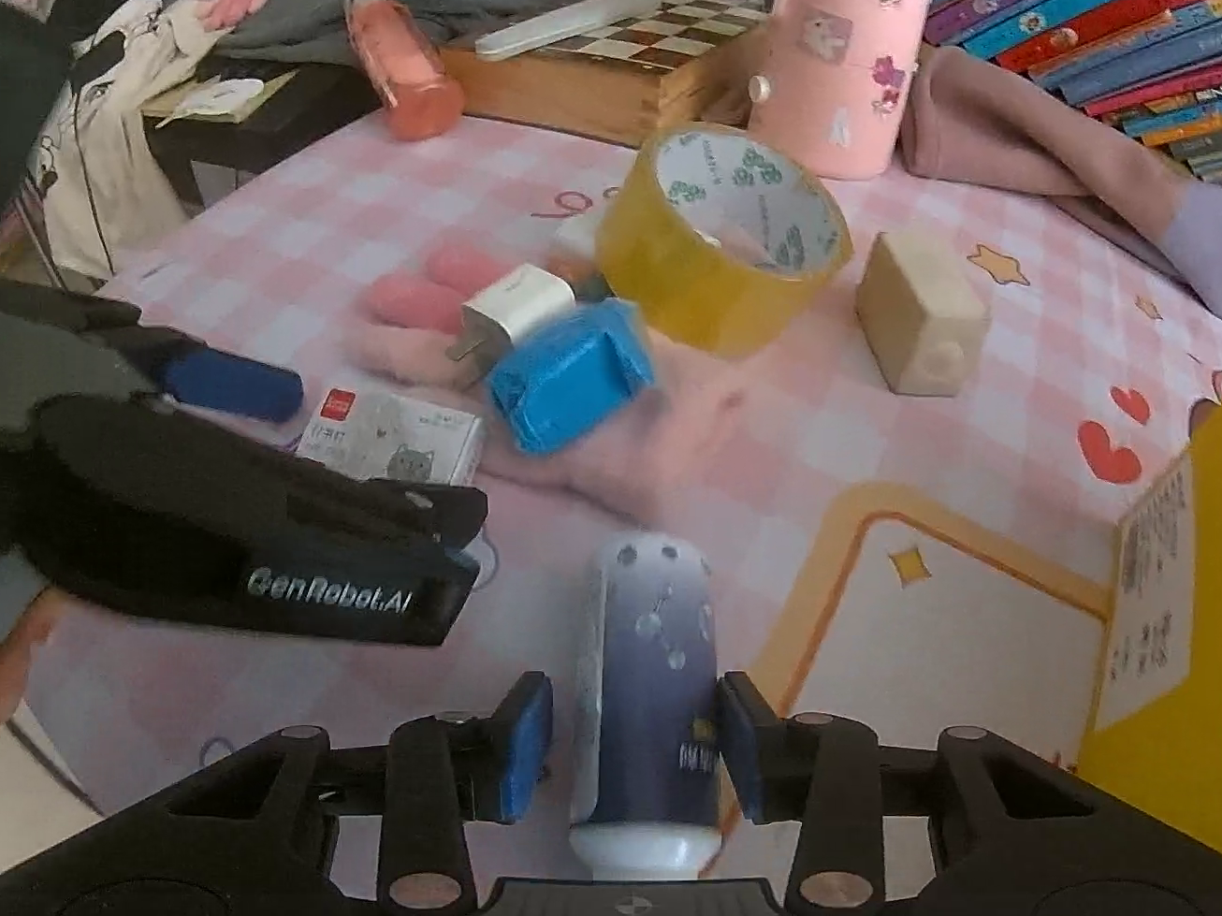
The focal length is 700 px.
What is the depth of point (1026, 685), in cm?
18.2
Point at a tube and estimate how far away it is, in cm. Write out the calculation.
Location: (647, 647)
Edges: (581, 706), (712, 706)
Apparent span = 712 - 581 = 131 px
Physical span ~ 2.4 cm
Depth = focal length * physical span / apparent span = 700 * 2.4 / 131 = 12.8 cm
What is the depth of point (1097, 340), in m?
0.28
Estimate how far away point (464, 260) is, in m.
0.26
